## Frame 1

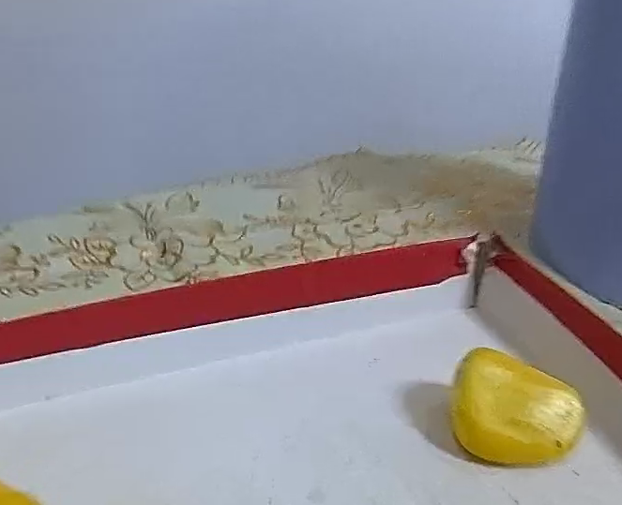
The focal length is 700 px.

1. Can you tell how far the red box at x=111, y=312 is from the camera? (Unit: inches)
Somewhere near 9.9 inches.
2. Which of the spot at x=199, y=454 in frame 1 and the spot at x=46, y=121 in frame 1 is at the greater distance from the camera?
The spot at x=46, y=121 in frame 1 sits farther back.
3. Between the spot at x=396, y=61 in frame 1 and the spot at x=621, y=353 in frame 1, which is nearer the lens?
The spot at x=621, y=353 in frame 1 is the nearer one.
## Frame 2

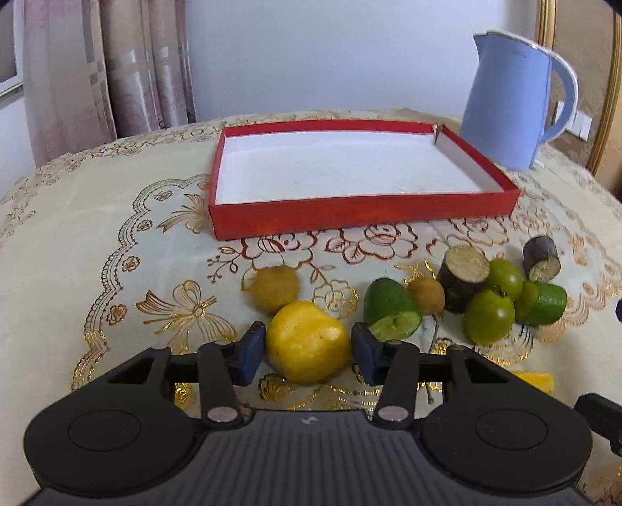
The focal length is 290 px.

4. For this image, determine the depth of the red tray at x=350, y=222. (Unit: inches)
I'd estimate 9.3 inches.
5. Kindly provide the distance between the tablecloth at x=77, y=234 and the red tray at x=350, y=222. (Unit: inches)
Looks like 10.9 inches.
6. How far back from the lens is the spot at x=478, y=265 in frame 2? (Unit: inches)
The camera is 6.6 inches from the spot at x=478, y=265 in frame 2.
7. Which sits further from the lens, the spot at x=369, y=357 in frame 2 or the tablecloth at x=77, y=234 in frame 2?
the tablecloth at x=77, y=234 in frame 2
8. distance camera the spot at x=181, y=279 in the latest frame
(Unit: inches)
7.7 inches.
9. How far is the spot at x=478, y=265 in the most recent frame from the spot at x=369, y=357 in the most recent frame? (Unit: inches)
~4.5 inches
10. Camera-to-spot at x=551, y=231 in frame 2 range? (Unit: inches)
Its depth is about 10.1 inches.
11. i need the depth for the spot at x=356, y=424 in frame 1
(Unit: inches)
Approximately 9.7 inches.
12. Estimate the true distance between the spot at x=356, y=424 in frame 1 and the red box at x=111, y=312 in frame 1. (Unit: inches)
3.9 inches or so.
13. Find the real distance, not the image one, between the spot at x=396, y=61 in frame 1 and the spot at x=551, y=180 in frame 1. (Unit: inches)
23.7 inches
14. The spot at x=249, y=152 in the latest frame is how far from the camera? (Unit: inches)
Somewhere near 13.5 inches.
